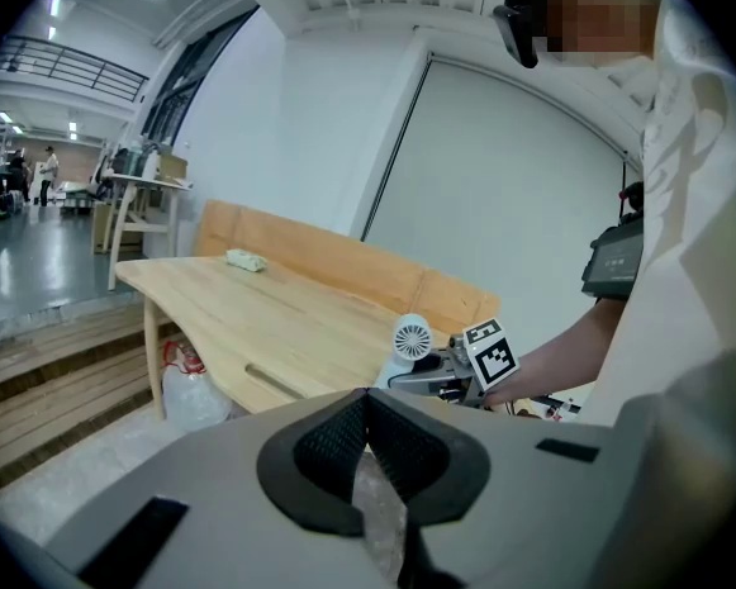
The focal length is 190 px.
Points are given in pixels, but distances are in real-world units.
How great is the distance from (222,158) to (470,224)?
6.259 feet

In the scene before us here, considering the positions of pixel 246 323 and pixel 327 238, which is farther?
pixel 327 238

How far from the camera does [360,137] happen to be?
89.1 cm

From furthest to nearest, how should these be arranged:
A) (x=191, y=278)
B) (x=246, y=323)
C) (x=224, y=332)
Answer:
1. (x=191, y=278)
2. (x=246, y=323)
3. (x=224, y=332)

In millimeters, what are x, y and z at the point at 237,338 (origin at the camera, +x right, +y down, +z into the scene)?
(-268, 92, 342)

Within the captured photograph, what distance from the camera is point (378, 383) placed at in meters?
0.297

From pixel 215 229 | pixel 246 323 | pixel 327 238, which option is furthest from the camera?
pixel 215 229

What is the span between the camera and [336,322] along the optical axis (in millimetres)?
600

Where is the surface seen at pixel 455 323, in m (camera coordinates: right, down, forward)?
(0.445, 0.148, 0.923)

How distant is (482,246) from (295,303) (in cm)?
107.6

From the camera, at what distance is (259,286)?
24.95 inches

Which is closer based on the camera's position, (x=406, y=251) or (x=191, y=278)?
(x=191, y=278)

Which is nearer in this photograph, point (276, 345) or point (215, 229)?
point (276, 345)

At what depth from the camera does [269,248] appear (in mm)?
1051

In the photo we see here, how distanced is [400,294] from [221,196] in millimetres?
1504

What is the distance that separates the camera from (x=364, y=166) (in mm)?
917

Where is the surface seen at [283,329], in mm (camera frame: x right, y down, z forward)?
(-208, 88, 441)

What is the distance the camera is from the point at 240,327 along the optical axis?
379 mm

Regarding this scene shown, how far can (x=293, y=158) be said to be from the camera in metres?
0.995

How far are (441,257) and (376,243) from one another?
410 millimetres

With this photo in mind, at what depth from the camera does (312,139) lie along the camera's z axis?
0.950 metres

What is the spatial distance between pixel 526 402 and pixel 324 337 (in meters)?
0.669

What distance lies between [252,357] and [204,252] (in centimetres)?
137.0
